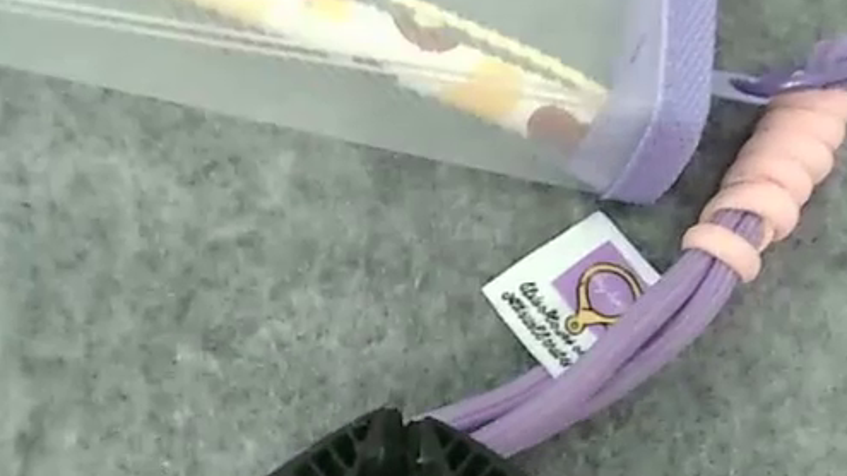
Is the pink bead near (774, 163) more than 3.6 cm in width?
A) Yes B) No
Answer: B
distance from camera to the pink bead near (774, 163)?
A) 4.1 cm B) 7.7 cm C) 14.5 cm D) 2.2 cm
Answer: C
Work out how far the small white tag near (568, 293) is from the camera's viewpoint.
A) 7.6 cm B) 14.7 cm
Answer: B
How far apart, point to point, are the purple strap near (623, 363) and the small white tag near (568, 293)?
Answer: 1.7 cm
